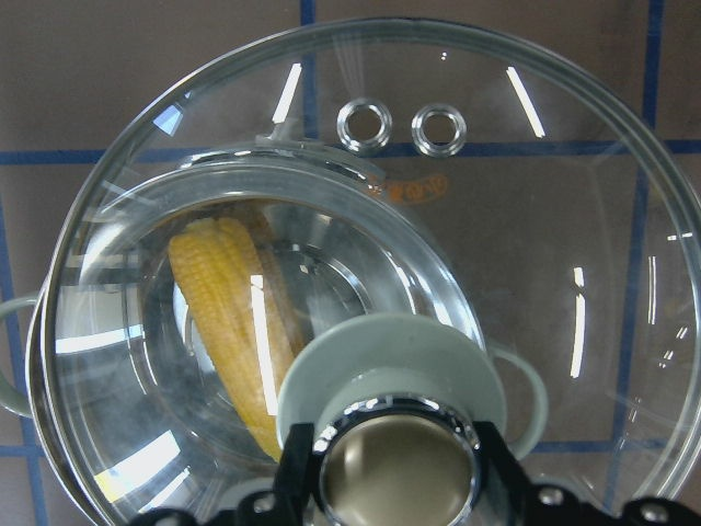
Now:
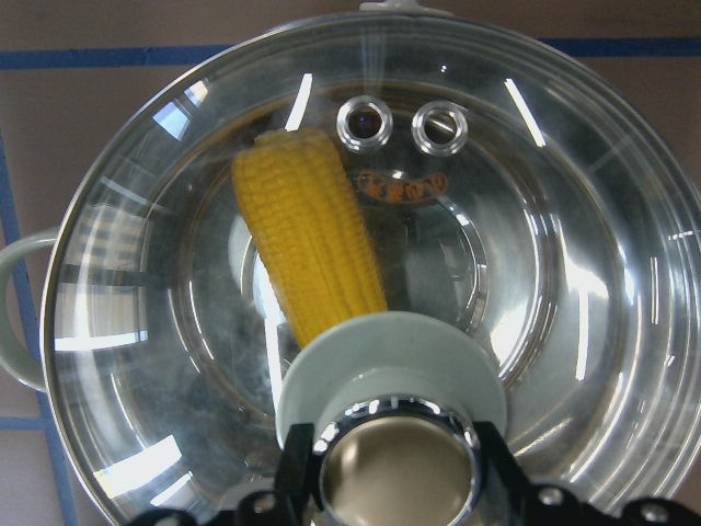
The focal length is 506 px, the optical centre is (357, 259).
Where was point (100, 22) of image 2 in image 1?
[82, 131]
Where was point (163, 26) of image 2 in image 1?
[130, 134]
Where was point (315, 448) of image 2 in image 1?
moved
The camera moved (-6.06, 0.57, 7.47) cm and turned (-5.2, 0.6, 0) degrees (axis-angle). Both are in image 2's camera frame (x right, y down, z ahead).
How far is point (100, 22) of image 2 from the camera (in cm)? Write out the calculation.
Same point in image 1: (82, 131)
Lens distortion: small
Without the rotation = (82, 131) rotated by (5.2, -0.6, 0) degrees = (67, 80)
Parallax in y = 80 - 22 = 58 px
Pixels from centre = 80 - 259 = -179 px
Depth = (focal length × move down - pixels from centre × move ahead) / parallax = (506 × 0.57 - (-179) × 7.47) / 58 = (288.42 - (-1337.13)) / 58 = 1625.55 / 58 = 28.0 cm
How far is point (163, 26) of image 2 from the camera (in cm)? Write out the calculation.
Same point in image 1: (130, 134)
Lens distortion: small
Without the rotation = (130, 134) rotated by (5.2, -0.6, 0) degrees = (117, 83)
Parallax in y = 83 - 26 = 57 px
Pixels from centre = 83 - 259 = -176 px
Depth = (focal length × move down - pixels from centre × move ahead) / parallax = (506 × 0.57 - (-176) × 7.47) / 57 = (288.42 - (-1314.72)) / 57 = 1603.14 / 57 = 28.1 cm
